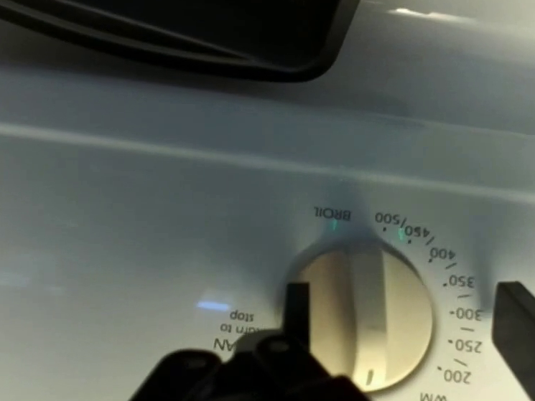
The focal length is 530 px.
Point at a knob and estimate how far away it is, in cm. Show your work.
Location: (370, 334)
Opposite edges: (357, 245), (381, 388)
Size in pixels = √((381 − 357)² + (388 − 245)²) = 145 px
Physical size ≈ 4.8 cm
Distance = focal length × physical size / size in pixels = 530 × 4.8 / 145 = 17.5 cm
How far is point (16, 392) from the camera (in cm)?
16.3
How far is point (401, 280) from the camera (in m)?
0.179
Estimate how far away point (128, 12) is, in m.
0.227
